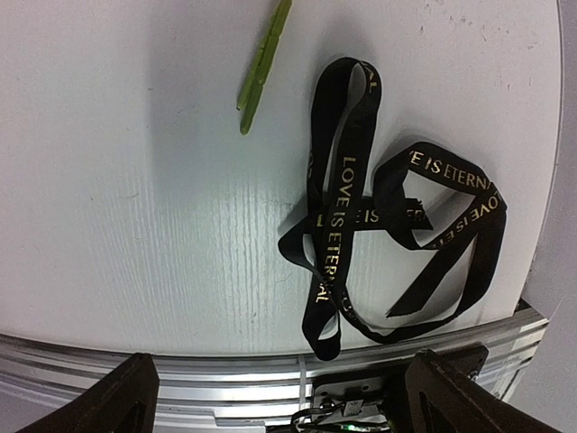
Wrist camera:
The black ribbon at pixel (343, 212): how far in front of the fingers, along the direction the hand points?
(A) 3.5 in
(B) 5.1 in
B
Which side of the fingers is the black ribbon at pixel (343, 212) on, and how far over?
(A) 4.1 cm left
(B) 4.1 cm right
B
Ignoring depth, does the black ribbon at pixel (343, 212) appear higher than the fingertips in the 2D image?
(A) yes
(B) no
A
